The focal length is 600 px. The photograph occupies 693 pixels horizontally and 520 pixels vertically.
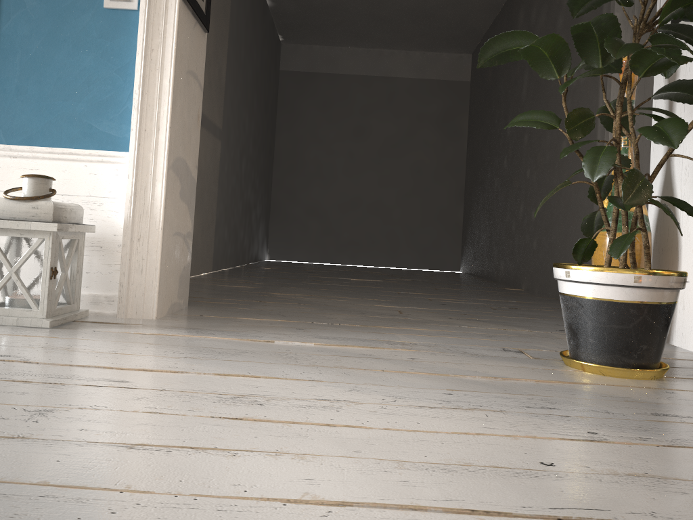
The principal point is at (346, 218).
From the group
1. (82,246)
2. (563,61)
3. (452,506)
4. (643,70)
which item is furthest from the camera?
(82,246)

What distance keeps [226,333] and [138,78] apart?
97 centimetres

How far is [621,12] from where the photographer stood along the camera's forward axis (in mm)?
3729

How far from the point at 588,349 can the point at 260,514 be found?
4.09ft

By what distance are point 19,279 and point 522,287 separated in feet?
13.8

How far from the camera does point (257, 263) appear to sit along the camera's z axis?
22.6 ft

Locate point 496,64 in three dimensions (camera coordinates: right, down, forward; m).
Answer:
(0.53, -0.55, 2.12)

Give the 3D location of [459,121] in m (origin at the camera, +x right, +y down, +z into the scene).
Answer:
(1.55, -1.34, 8.23)

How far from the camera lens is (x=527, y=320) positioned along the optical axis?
112 inches

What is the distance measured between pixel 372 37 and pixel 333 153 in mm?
1607

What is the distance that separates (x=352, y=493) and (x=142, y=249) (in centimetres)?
159

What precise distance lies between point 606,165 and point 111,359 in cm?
137

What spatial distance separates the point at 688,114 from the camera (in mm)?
2300

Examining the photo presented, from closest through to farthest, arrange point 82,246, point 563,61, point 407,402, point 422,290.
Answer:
point 407,402
point 563,61
point 82,246
point 422,290

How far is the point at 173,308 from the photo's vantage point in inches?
92.7

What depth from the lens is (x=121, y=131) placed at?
7.21 feet

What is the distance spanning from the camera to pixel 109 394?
1155mm

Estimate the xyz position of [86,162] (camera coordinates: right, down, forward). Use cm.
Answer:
(-95, -21, 219)

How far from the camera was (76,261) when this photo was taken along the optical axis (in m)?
2.05

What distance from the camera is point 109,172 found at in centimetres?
219

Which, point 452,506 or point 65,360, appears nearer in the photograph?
point 452,506

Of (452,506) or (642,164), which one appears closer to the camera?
(452,506)

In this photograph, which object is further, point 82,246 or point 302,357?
point 82,246
